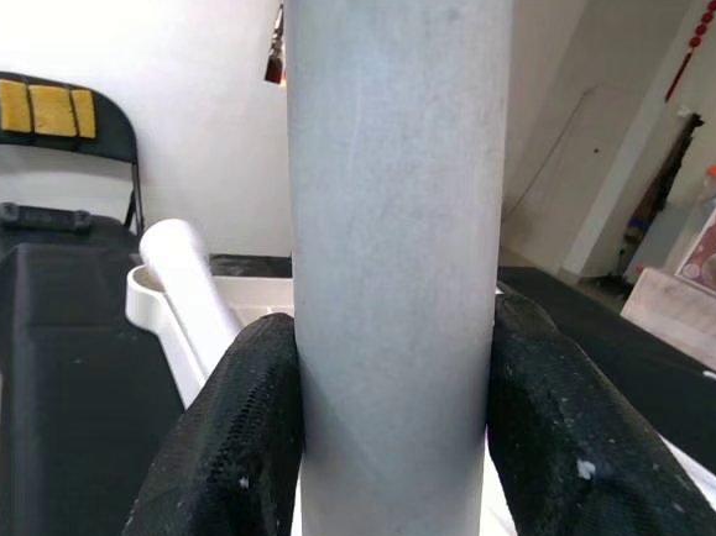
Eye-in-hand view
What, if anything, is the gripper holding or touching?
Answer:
The gripper is holding a smooth, pale grey cylindrical object between its two dark fingers.
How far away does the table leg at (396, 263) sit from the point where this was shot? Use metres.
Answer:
0.069 m.
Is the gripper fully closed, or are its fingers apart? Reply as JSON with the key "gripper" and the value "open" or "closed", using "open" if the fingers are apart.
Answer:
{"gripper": "open"}
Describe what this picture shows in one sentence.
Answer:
Two black gripper fingers hold an upright pale grey cylinder in front of a black surface with a white tray and a white rod on it, with a black folding chair and white walls behind.
